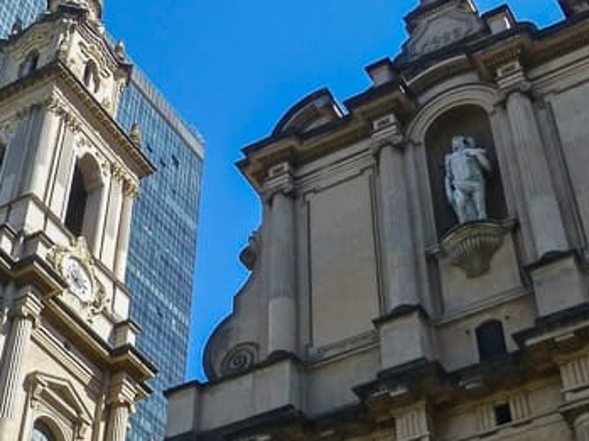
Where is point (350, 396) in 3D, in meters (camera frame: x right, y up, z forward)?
(1.04, -3.29, 21.77)

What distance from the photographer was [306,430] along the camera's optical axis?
69.0 ft

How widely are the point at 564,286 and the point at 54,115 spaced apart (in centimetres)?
2046

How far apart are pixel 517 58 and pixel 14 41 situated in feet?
70.2

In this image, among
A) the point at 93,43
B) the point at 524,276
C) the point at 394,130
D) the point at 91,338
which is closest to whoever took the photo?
the point at 524,276

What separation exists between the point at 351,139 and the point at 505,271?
6051 mm

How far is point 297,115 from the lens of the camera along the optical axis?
92.7ft

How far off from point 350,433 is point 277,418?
4.39ft

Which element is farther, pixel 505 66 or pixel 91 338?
pixel 91 338

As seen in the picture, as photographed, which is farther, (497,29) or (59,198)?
(59,198)

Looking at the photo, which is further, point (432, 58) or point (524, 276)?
point (432, 58)

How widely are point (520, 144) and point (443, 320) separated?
404 cm

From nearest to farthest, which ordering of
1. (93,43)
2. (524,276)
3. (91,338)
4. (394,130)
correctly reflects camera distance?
(524,276)
(394,130)
(91,338)
(93,43)

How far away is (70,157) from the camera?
1420 inches

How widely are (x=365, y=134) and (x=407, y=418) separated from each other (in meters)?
8.52

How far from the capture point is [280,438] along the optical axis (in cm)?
2091

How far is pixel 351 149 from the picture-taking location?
26.7m

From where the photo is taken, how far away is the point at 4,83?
39.9m

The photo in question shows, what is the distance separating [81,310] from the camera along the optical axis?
109 feet

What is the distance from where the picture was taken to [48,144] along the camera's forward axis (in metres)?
35.3

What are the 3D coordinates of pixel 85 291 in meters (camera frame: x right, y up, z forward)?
(-6.15, -2.08, 33.85)

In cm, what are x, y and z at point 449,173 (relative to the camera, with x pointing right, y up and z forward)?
(321, 97, 2441)

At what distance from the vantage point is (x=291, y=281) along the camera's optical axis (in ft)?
79.8
